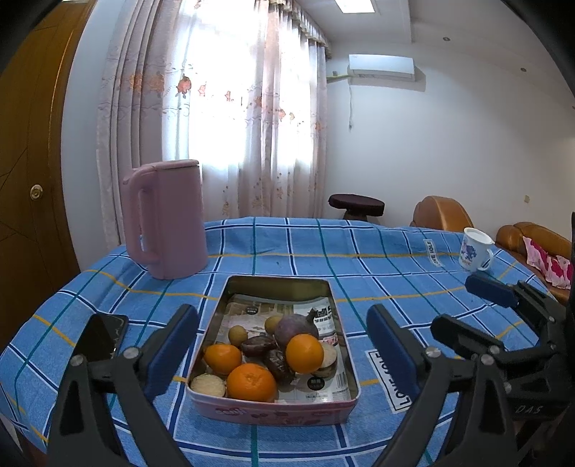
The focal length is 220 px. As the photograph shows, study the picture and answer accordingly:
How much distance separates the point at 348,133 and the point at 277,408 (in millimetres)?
2770

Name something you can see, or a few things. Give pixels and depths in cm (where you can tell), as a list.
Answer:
- pink metal tin (273,413): 14.1 cm
- stool (356,205): 205.1 cm
- large purple fruit (297,329): 22.0 cm
- black phone (101,338)
- pink kettle (167,219): 34.2 cm

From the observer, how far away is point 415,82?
1.661m

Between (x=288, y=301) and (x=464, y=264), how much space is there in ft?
1.657

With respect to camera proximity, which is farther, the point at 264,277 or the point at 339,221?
the point at 339,221

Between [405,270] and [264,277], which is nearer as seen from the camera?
[264,277]

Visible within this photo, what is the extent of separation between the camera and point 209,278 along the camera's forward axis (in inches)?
15.11

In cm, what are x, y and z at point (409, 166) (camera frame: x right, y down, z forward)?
(148.5, -92.1, 210.8)

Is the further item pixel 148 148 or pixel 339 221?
pixel 148 148

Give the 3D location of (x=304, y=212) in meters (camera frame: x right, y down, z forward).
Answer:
(0.244, -0.351, 2.292)

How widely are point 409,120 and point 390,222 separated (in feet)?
4.175

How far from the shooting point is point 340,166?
8.212 feet

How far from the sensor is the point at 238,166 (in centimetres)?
136.6

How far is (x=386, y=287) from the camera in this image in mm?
374

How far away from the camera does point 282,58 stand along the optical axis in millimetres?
1360

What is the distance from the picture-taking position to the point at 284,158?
179.4 centimetres

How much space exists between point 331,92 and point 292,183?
1.461 m

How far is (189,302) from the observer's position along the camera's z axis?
315 millimetres
